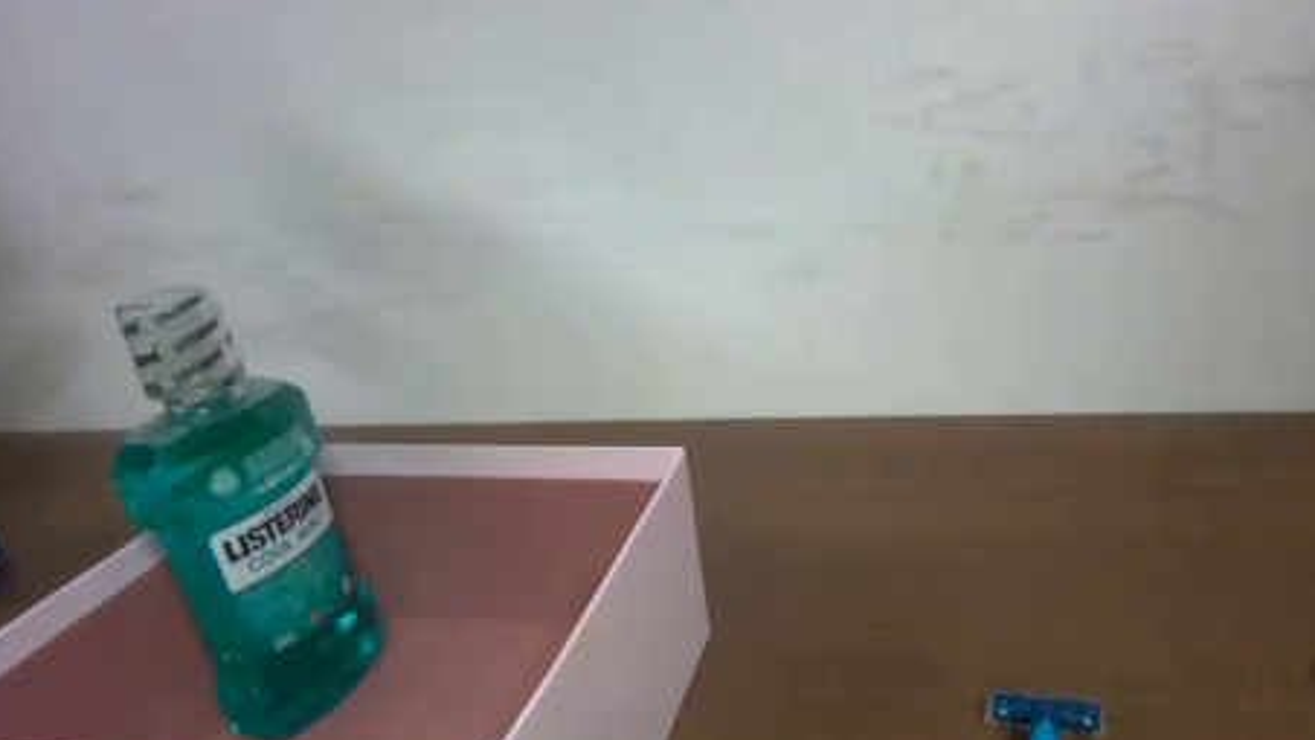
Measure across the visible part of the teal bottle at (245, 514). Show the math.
True size ~ 17.5 cm
Edges: (143, 298), (336, 704)
Apparent size = sqrt((336 - 143)**2 + (704 - 298)**2) = 450 px
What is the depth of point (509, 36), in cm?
54.6
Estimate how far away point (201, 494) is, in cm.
33.4
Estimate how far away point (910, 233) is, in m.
0.56
